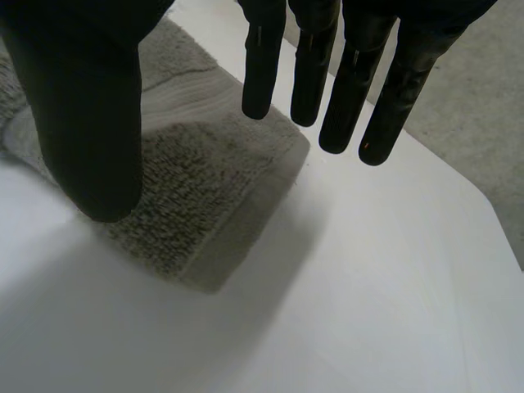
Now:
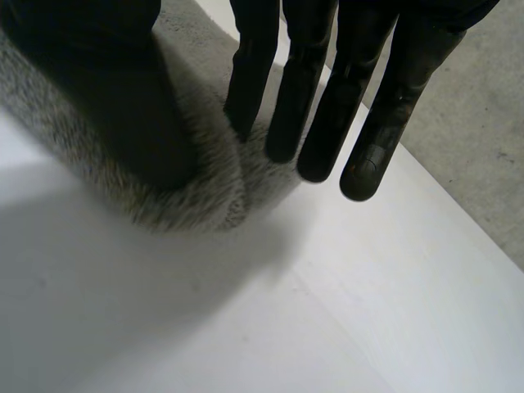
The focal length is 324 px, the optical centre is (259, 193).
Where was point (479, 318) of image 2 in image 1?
[385, 215]
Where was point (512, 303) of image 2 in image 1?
[439, 202]
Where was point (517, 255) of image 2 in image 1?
[458, 163]
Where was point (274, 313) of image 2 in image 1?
[53, 214]
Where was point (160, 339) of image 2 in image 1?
out of view
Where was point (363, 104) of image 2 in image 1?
[283, 38]
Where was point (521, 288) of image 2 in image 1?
[458, 190]
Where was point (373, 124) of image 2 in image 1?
moved
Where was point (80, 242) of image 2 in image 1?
out of view
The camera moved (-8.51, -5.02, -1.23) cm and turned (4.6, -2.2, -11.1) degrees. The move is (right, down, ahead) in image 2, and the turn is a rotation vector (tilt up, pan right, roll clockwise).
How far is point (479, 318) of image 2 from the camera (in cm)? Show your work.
In image 1: (385, 215)
Lens distortion: small
With the camera's turn undone = (385, 215) rotated by (-4.6, 2.2, 11.1) degrees = (392, 268)
Parallax in x = 392 - 479 = -87 px
Pixels from centre = 392 - 259 = 133 px
Depth = (focal length * move right - pixels from centre * move ahead) / parallax = (324 * (-8.51) - 133 * (-1.23)) / (-87) = (-2757.24 - (-163.59)) / (-87) = -2593.65 / (-87) = 29.8 cm
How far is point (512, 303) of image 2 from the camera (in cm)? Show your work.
In image 1: (439, 202)
Lens distortion: small
With the camera's turn undone = (439, 202) rotated by (-4.6, 2.2, 11.1) degrees = (450, 265)
Parallax in x = 450 - 512 = -62 px
Pixels from centre = 450 - 259 = 191 px
Depth = (focal length * move right - pixels from centre * move ahead) / parallax = (324 * (-8.51) - 191 * (-1.23)) / (-62) = (-2757.24 - (-234.93)) / (-62) = -2522.31 / (-62) = 40.7 cm
